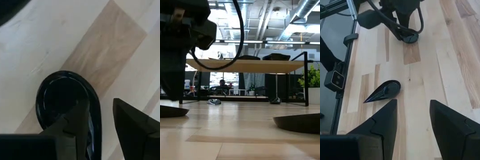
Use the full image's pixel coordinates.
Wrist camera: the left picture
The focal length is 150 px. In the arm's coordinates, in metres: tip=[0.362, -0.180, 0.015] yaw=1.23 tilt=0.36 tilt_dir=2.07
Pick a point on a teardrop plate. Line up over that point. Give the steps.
Teardrop plate: pixel (67, 99)
Spot straight below the gripper: (99, 103)
Offset right in the picture ≈ -0.025 m
Offset up in the picture ≈ 0.004 m
Picture right, in the arm's axes = (cos(yaw), sin(yaw)) = (cos(1.23), sin(1.23)) = (0.334, 0.942)
Picture up, in the arm's axes = (-sin(yaw), cos(yaw)) = (-0.942, 0.334)
Move = offset right × picture right + offset up × picture up = -0.025 × (0.334, 0.942) + 0.004 × (-0.942, 0.334) = (-0.012, -0.022) m
New position = tip + move = (0.362, -0.180) + (-0.012, -0.022) = (0.350, -0.202) m
Distance to move = √((-0.012)² + (-0.022)²) = 0.025 m
Lined up before moving (within 0.02 m)? 0.025 ≥ 0.02, so no
